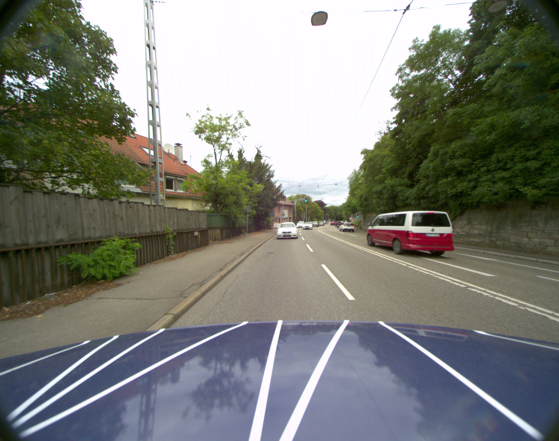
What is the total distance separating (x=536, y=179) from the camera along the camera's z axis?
27.6ft

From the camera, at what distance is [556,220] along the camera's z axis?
8.35 meters

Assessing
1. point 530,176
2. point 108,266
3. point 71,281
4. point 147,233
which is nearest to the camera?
point 71,281

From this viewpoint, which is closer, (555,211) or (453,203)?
(555,211)

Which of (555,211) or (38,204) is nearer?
(38,204)

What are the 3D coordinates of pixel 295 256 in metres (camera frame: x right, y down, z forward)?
(0.75, 1.70, 9.83)

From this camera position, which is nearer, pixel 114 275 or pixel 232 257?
pixel 114 275

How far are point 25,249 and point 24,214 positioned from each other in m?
0.62

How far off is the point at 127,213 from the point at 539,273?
1382cm

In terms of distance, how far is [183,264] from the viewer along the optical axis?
6880 millimetres

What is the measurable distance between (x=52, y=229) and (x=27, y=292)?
3.82ft

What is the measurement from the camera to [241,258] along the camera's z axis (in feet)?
27.5

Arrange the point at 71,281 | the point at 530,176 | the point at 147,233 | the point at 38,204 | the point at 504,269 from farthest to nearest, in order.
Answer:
1. the point at 530,176
2. the point at 504,269
3. the point at 147,233
4. the point at 71,281
5. the point at 38,204

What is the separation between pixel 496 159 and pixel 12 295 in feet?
56.7

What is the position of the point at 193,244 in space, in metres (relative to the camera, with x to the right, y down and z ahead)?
(-4.20, 1.04, 9.53)

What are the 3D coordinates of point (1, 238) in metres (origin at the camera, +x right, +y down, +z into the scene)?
(-4.45, 0.26, 3.13)

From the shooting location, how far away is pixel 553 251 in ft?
27.4

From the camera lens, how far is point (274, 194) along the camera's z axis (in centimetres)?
2557

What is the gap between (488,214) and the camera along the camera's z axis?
11.3 meters

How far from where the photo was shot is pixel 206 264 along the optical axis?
7085 mm

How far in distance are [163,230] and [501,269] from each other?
42.0 feet

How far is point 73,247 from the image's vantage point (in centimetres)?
422

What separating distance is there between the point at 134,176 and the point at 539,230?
17005mm
